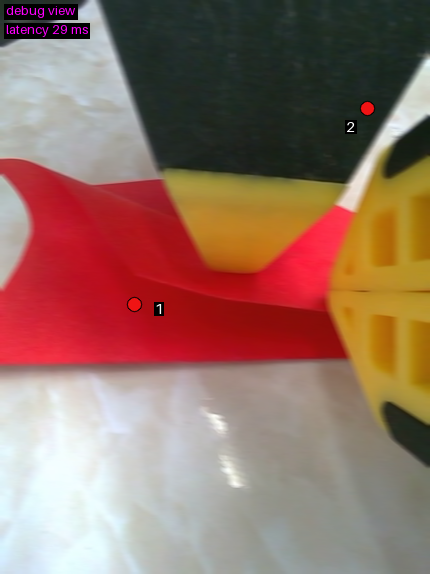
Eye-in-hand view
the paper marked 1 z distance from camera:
11.7cm.
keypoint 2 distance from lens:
5.2cm.
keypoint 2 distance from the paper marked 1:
8.7cm.
